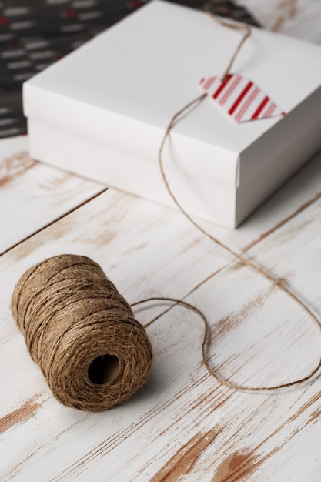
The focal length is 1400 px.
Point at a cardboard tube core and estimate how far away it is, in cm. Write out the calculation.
Position in the image: (104, 369)
Edge pixels: (89, 379), (118, 359)
Size in pixels = √((118 − 89)² + (379 − 359)²) = 35 px
Actual size ≈ 2.3 cm
Depth = focal length × actual size ÷ size in pixels = 1400 × 2.3 ÷ 35 = 92.0 cm
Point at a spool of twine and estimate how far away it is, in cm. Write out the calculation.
Position in the image: (81, 333)
Edge pixels: (39, 263), (124, 400)
Size in pixels = √((124 − 39)² + (400 − 263)²) = 161 px
Actual size ≈ 10.3 cm
Depth = focal length × actual size ÷ size in pixels = 1400 × 10.3 ÷ 161 = 89.6 cm
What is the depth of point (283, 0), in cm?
141.1
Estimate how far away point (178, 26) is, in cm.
118.8
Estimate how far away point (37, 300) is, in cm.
90.7
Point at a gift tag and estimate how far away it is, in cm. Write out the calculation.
Position in the image: (240, 98)
Edge pixels: (200, 81), (284, 115)
Size in pixels = √((284 − 200)² + (115 − 81)²) = 91 px
Actual size ≈ 7.0 cm
Depth = focal length × actual size ÷ size in pixels = 1400 × 7.0 ÷ 91 = 107.7 cm
